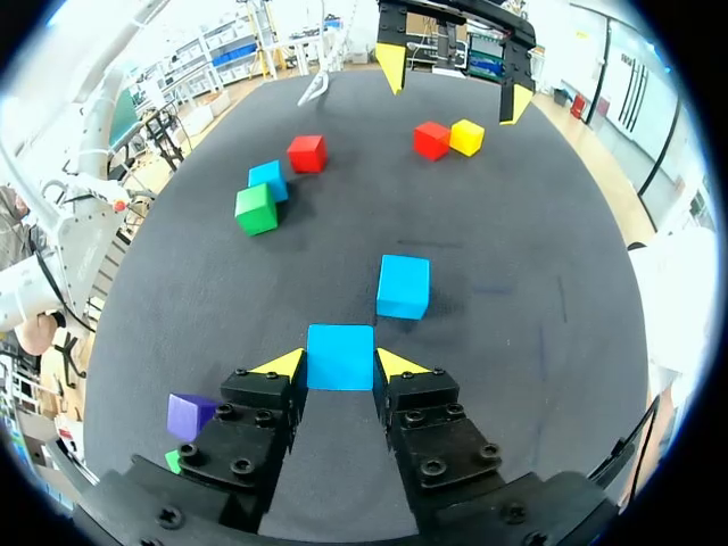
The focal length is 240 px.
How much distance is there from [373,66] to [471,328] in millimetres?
3783

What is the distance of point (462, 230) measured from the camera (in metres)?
0.183

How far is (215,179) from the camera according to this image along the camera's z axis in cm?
26.0

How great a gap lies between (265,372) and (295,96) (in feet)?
1.552

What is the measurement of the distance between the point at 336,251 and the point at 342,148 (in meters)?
0.142

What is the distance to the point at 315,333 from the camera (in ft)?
0.332

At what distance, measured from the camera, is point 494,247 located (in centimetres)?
17.2

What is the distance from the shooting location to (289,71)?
9.113 feet

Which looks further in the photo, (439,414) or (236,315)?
(236,315)

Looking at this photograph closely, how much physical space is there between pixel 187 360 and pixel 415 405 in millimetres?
176

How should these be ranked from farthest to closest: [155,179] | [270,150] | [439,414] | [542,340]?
[155,179] → [270,150] → [542,340] → [439,414]

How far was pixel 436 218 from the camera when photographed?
19.2 cm

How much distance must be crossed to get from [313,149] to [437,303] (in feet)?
0.580

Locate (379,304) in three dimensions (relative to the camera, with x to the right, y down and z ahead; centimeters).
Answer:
(1.8, 2.3, 14.0)

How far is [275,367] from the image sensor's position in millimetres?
81

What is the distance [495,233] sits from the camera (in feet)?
0.586

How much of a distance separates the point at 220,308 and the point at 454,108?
1.352ft

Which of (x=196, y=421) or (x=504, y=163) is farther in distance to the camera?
(x=504, y=163)

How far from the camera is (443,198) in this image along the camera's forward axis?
0.665ft

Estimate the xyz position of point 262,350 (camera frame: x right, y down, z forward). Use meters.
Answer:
(-0.060, 0.060, 0.152)

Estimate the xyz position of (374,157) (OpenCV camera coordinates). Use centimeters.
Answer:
(2.8, -11.5, 24.0)

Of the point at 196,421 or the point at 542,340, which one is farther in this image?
the point at 542,340

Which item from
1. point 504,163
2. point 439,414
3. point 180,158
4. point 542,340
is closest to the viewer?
point 439,414
